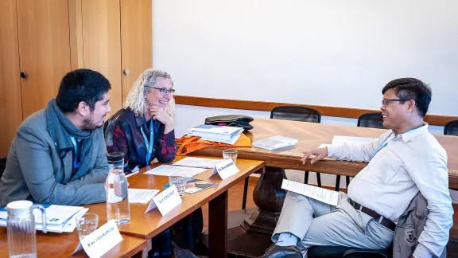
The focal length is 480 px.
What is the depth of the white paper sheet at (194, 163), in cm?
262.7
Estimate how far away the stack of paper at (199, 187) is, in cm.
215.6
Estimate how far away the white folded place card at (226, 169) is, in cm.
236.0
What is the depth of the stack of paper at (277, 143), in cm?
290.0
